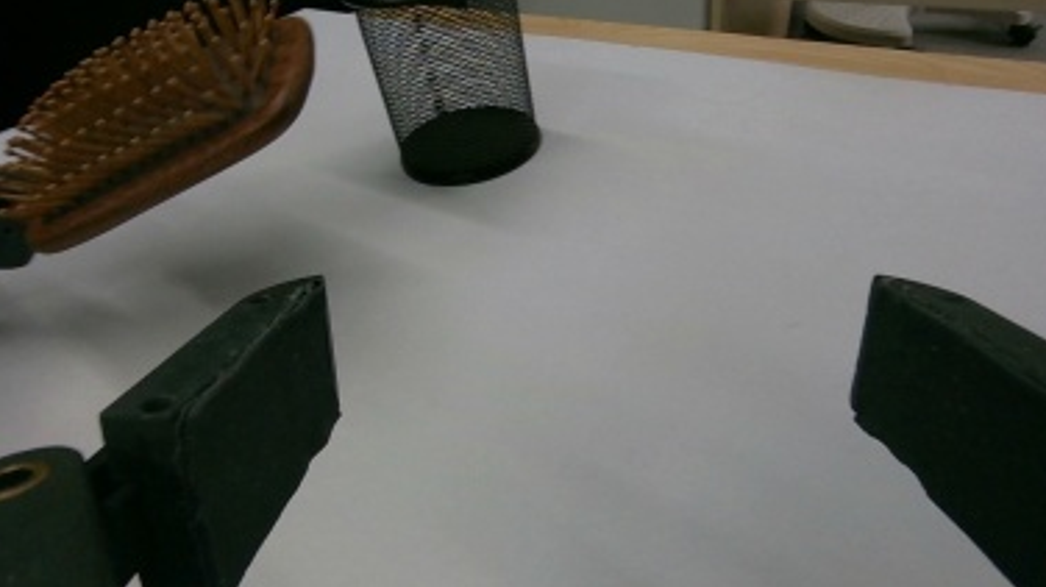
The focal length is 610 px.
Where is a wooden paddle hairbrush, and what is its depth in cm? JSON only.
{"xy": [184, 95], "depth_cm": 21.9}
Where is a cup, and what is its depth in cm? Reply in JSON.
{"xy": [432, 4], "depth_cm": 26.7}
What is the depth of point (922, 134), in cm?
30.3
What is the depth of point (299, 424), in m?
0.08
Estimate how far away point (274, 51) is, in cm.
22.9
